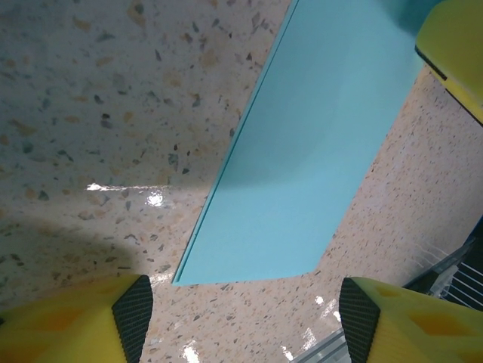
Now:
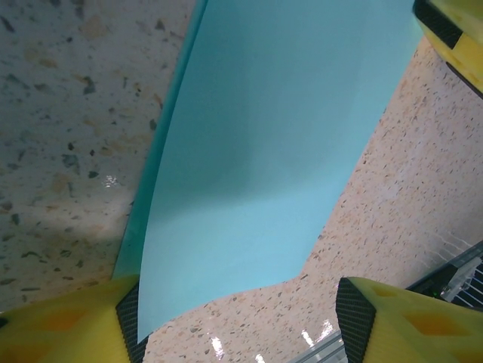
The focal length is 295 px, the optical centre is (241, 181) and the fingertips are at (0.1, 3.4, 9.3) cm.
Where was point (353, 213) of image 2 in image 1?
[360, 216]
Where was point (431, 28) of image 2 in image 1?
[427, 63]
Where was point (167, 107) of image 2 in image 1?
[243, 118]
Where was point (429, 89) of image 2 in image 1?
[424, 110]
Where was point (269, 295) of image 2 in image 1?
[289, 288]
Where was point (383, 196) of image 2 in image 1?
[383, 201]
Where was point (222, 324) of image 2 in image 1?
[250, 314]
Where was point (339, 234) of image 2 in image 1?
[348, 234]
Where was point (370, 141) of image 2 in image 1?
[378, 153]
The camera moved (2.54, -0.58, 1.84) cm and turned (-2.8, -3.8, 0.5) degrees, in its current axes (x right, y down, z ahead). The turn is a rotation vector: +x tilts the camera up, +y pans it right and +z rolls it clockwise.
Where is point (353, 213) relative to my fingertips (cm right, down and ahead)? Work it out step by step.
Same point in image 1: (360, 216)
Lens distortion: small
With the camera's turn undone = (360, 216) rotated by (2.8, 3.8, -0.5) degrees = (383, 201)
Parallax in x = 383 - 353 = 30 px
Pixels from centre = 383 - 241 = 142 px
Depth = (focal length * move right - pixels from centre * move ahead) / parallax = (295 * 2.54 - 142 * 1.84) / 30 = (749.3 - 261.28) / 30 = 488.02 / 30 = 16.3 cm
Right of the camera = (x - centre x) * depth / focal length = (353 - 241) * 16.3 / 295 = 6.2 cm
Down from the camera = (y - centre y) * depth / focal length = (213 - 181) * 16.3 / 295 = 1.8 cm
Offset = (right, down, depth) - fingertips = (6.2, 1.8, 16.3) - (0.1, 3.4, 9.3) = (6.1, -1.6, 7.0) cm
If I closed now, would that point be between the fingertips? no
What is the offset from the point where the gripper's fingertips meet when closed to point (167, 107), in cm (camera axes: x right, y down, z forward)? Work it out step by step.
Same point in image 1: (243, 118)
Lens distortion: small
With the camera's turn undone = (243, 118) rotated by (2.8, 3.8, -0.5) degrees = (262, 102)
Parallax in x = 262 - 167 = 95 px
Pixels from centre = 262 - 241 = 21 px
Depth = (focal length * move right - pixels from centre * move ahead) / parallax = (295 * 2.54 - 21 * 1.84) / 95 = (749.3 - 38.64) / 95 = 710.66 / 95 = 7.5 cm
Right of the camera = (x - centre x) * depth / focal length = (167 - 241) * 7.5 / 295 = -1.9 cm
Down from the camera = (y - centre y) * depth / focal length = (107 - 181) * 7.5 / 295 = -1.9 cm
Offset = (right, down, depth) - fingertips = (-1.9, -1.9, 7.5) - (0.1, 3.4, 9.3) = (-2.0, -5.3, -1.8) cm
If I closed now, would that point be between the fingertips? no
